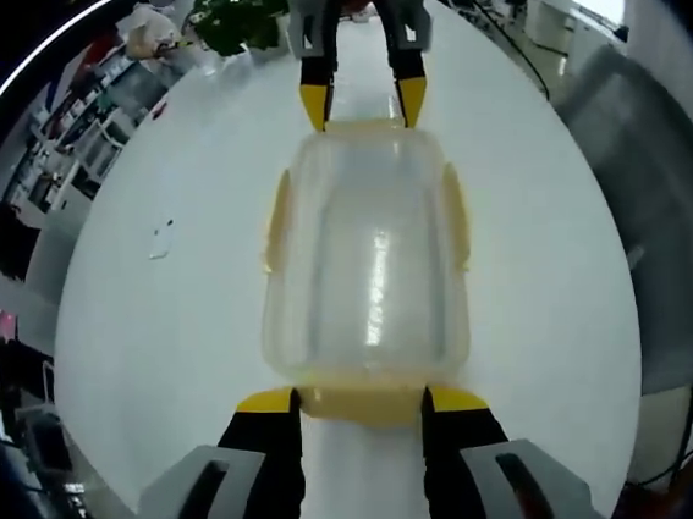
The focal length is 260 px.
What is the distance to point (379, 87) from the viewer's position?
13.40 inches

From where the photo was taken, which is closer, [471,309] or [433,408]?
[433,408]

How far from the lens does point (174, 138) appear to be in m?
0.456

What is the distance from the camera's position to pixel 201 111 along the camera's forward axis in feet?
1.562

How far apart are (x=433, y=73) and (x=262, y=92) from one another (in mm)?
326

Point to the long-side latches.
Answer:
(278, 224)

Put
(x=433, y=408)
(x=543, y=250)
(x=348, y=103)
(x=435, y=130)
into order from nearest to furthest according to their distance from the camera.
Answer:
(x=433, y=408) < (x=543, y=250) < (x=435, y=130) < (x=348, y=103)

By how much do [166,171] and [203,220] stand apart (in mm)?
224

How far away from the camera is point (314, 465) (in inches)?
6.41

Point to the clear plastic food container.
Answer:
(367,272)

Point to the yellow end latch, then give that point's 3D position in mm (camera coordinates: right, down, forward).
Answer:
(361,403), at (6, 64, 104)

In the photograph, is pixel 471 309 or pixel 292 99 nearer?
pixel 471 309

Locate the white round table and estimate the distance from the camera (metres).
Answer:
[148, 340], 0.247 metres

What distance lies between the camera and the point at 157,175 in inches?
15.84

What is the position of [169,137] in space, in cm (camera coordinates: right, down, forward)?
(-43.7, -29.9, 47.3)

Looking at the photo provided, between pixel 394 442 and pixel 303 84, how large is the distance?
0.277 metres

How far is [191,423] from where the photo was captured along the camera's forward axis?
195 mm

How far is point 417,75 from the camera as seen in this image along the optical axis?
0.472ft

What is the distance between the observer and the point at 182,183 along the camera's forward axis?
0.353 metres

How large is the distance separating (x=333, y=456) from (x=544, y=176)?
13.85 inches

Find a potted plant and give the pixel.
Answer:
(242, 16)

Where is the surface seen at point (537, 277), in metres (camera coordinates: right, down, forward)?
(0.168, 0.015, 0.185)

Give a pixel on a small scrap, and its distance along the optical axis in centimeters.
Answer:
[161, 238], 31.1 centimeters
